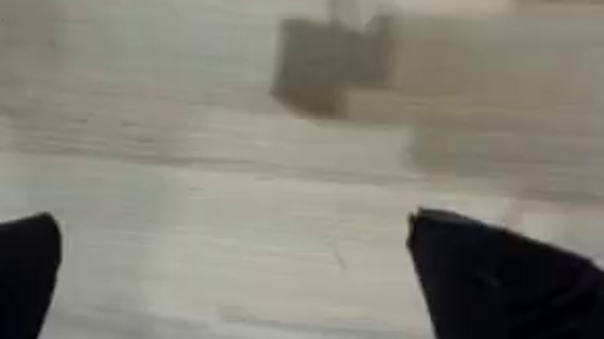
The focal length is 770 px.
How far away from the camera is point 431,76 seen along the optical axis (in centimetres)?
36.2

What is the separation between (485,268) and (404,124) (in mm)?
215

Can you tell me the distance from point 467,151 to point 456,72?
38mm

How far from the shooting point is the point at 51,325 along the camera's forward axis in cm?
45.1

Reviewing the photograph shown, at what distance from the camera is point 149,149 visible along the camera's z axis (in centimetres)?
40.1

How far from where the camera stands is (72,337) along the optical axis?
45.2cm

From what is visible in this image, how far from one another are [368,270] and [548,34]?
0.14 metres

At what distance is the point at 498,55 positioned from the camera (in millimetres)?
353

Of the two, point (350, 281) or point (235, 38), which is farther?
point (350, 281)

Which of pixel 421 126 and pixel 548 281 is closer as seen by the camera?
pixel 548 281

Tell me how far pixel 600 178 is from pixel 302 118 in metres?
0.14

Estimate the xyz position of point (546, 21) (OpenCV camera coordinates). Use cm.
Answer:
(10.5, -6.4, 34.5)

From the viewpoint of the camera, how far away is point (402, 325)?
406mm

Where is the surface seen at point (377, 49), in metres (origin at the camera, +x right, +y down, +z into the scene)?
(0.034, -0.056, 0.362)

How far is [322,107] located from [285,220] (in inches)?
2.53

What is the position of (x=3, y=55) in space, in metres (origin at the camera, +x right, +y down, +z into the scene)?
(-0.161, -0.062, 0.400)

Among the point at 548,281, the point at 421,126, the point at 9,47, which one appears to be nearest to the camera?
the point at 548,281

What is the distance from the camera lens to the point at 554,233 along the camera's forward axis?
0.38 meters

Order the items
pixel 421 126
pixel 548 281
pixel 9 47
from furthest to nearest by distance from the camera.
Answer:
pixel 9 47, pixel 421 126, pixel 548 281

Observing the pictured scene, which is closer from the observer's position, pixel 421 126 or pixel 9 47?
pixel 421 126

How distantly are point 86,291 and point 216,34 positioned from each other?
6.85 inches

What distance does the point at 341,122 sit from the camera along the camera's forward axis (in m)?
0.38

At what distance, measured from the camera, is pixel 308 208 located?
394 mm
